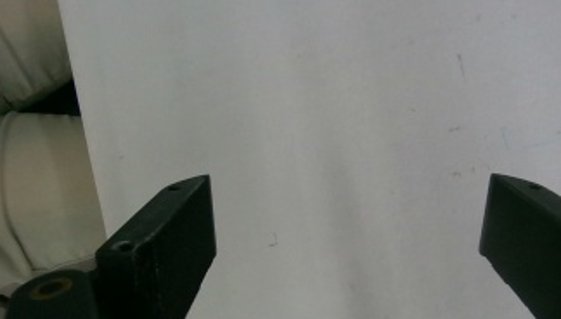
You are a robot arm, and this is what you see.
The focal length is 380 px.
Of the two, the spot at pixel (542, 103) and the spot at pixel (111, 316), the farther is the spot at pixel (542, 103).
Of the two, the spot at pixel (0, 132) and the spot at pixel (115, 151), the farther is the spot at pixel (0, 132).
The distance from the spot at pixel (0, 132) to the spot at pixel (542, 103) is 46.3 centimeters.
Measured from the camera, the spot at pixel (367, 71) is 22.5 centimeters away.
From where the picture was taken, the spot at pixel (442, 217) is about 21.0 centimeters away.
The spot at pixel (276, 273) lies at roughly 21.8 centimeters from the camera.
